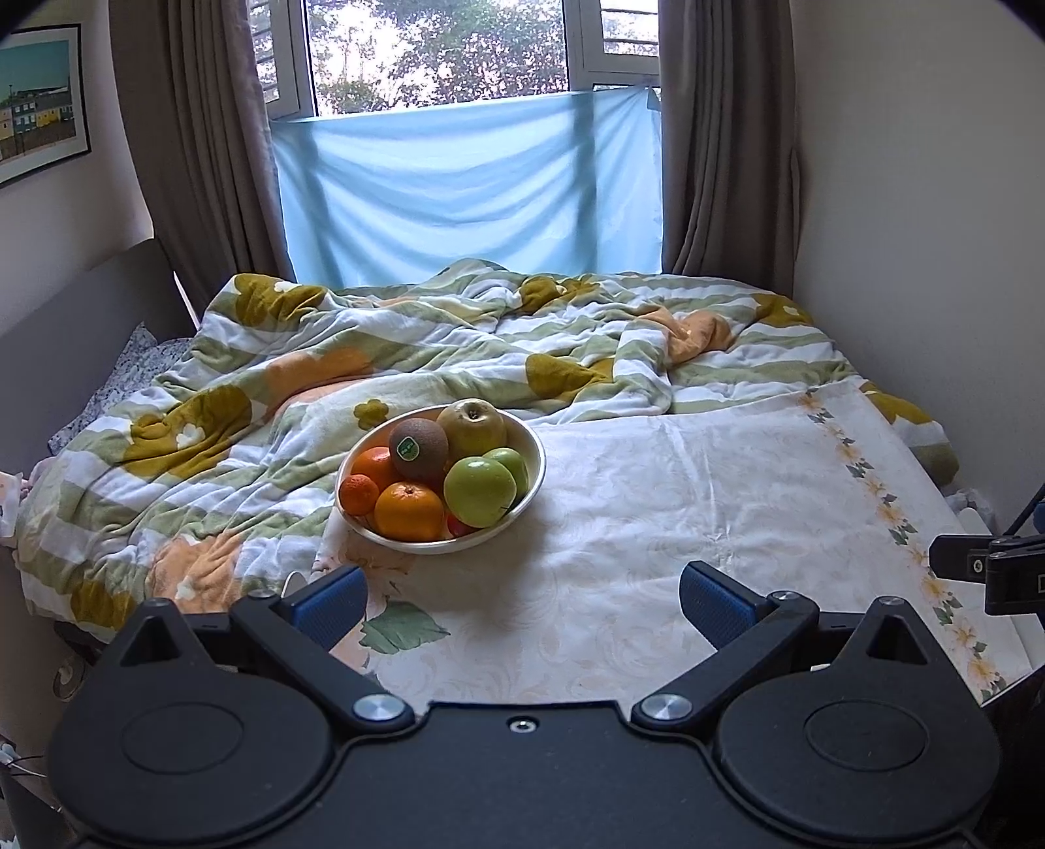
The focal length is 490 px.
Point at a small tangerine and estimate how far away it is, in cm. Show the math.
Position in the image: (356, 494)
Endpoints: (349, 514), (365, 476)
Apparent size = sqrt((365 - 349)^2 + (514 - 476)^2) = 41 px
True size ≈ 3.5 cm
Distance = focal length * true size / apparent size = 490 * 3.5 / 41 = 41.8 cm
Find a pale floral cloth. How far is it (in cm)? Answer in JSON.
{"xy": [685, 522], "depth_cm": 41.6}
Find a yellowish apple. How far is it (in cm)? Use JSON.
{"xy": [471, 425], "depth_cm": 44.5}
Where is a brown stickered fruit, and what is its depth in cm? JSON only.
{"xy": [418, 448], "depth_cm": 40.5}
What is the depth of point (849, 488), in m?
0.424
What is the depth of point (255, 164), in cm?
111.4
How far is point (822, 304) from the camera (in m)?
1.207
